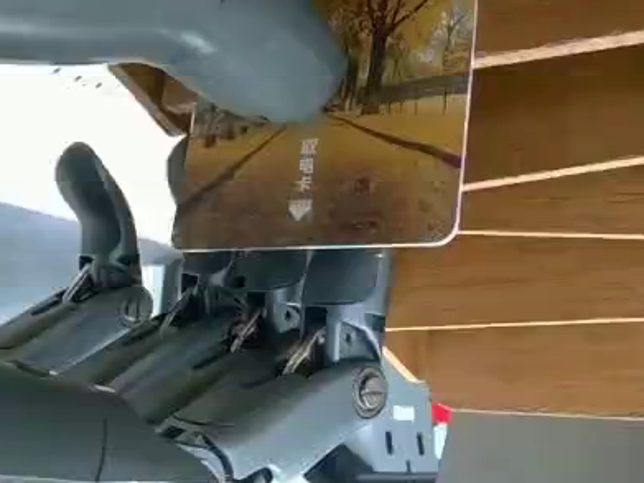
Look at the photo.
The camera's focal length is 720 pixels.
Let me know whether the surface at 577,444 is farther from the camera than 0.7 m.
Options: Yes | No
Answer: No
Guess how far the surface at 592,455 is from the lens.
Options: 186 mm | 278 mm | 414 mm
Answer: 278 mm
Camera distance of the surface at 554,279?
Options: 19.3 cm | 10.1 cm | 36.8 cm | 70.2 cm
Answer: 19.3 cm
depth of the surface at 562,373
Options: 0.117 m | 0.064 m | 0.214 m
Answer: 0.214 m
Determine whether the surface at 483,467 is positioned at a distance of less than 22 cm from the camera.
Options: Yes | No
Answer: No
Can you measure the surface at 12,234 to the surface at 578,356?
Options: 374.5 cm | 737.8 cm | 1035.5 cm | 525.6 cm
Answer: 374.5 cm
